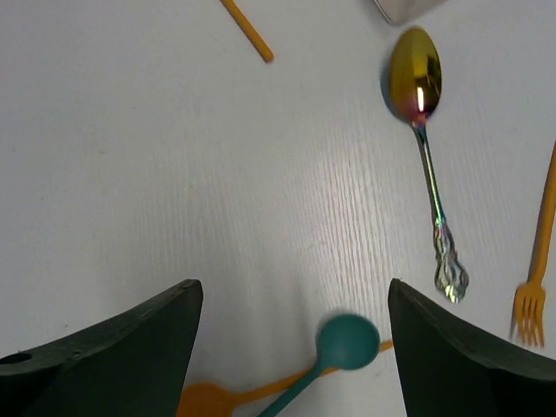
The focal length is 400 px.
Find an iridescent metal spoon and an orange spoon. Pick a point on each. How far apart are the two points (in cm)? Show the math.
Iridescent metal spoon: pixel (414, 67), depth ≈ 28.6 cm
Orange spoon: pixel (206, 406), depth ≈ 28.0 cm
Difference across the image ≈ 28.8 cm
Depth difference = 28.6 − 28.0 = 0.6 cm
Total distance = √(difference across the image² + depth difference²) = √(28.8² + 0.6²) = 28.8 cm
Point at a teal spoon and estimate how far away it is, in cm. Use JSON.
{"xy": [349, 339], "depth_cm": 28.1}
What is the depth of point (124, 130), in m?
0.298
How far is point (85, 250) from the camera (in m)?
0.291
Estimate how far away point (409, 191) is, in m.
0.305
